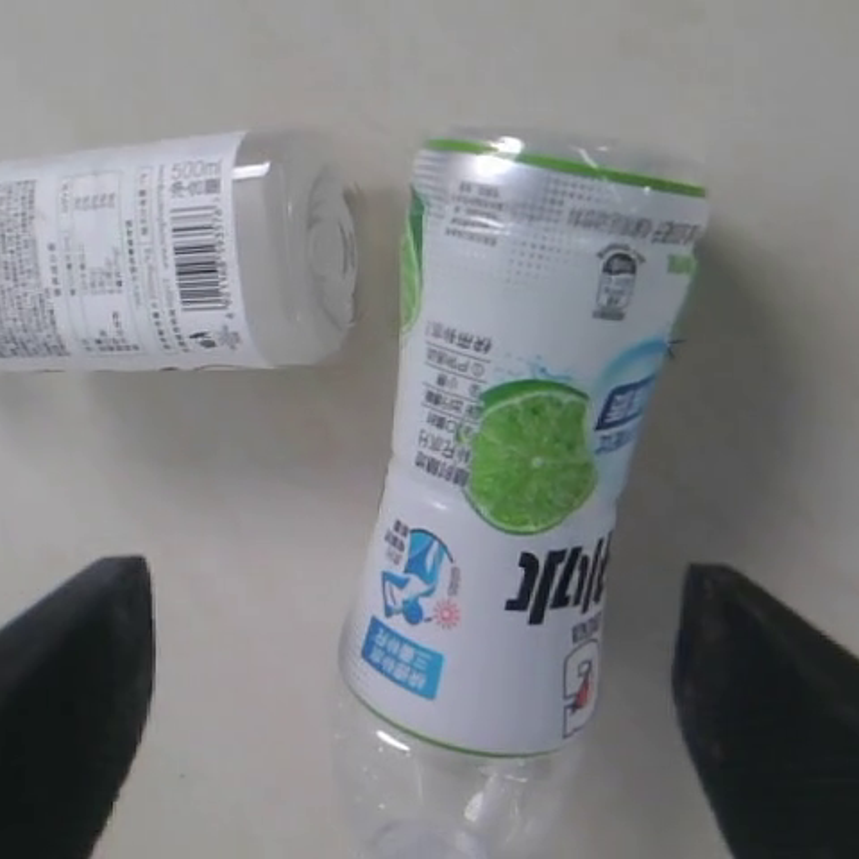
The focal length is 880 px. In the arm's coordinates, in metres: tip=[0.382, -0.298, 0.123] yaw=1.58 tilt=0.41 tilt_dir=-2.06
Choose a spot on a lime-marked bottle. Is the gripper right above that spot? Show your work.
Lime-marked bottle: pixel (535, 466)
Where the gripper would land: (553, 475)
Offset right in the picture: about -0.003 m
Offset up in the picture: about 0.002 m
Picture right, in the arm's axes = (cos(yaw), sin(yaw)) = (cos(1.58), sin(1.58)) = (-0.009, 1.000)
Picture up, in the arm's axes = (-sin(yaw), cos(yaw)) = (-1.000, -0.009)
Move = offset right * picture right + offset up * picture up = -0.003 * (-0.009, 1.000) + 0.002 * (-1.000, -0.009) = (-0.002, -0.003) m
Goal = tip + move = (0.382, -0.298) + (-0.002, -0.003) = (0.380, -0.301) m
Distance to move = sqrt((-0.002)^2 + (-0.003)^2) = 0.004 m
Lined up (within 0.02 m)? 0.004 < 0.02, so yes
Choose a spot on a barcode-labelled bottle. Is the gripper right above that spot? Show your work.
Barcode-labelled bottle: pixel (117, 251)
Where the gripper would land: (553, 475)
Offset right in the picture: about -0.111 m
Offset up in the picture: about 0.048 m
Picture right, in the arm's axes = (cos(yaw), sin(yaw)) = (cos(1.58), sin(1.58)) = (-0.009, 1.000)
Picture up, in the arm's axes = (-sin(yaw), cos(yaw)) = (-1.000, -0.009)
Move = offset right * picture right + offset up * picture up = -0.111 * (-0.009, 1.000) + 0.048 * (-1.000, -0.009) = (-0.047, -0.111) m
Goal = tip + move = (0.382, -0.298) + (-0.047, -0.111) = (0.335, -0.409) m
Distance to move = sqrt((-0.047)^2 + (-0.111)^2) = 0.121 m
Lined up (within 0.02 m)? 0.121 >= 0.02, so no
